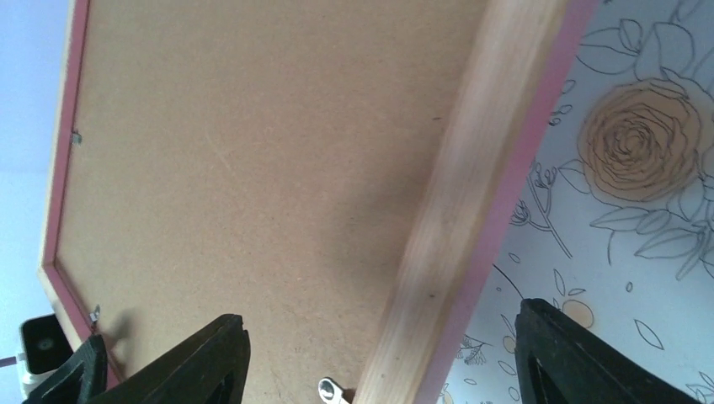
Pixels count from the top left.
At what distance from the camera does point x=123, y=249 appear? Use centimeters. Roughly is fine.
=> 24 centimetres
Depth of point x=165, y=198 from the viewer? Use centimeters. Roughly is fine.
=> 21 centimetres
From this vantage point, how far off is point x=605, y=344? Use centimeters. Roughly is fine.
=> 7 centimetres
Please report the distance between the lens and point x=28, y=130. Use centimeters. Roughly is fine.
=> 57 centimetres
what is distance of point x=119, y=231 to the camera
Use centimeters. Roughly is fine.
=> 25 centimetres
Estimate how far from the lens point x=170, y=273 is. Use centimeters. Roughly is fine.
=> 20 centimetres
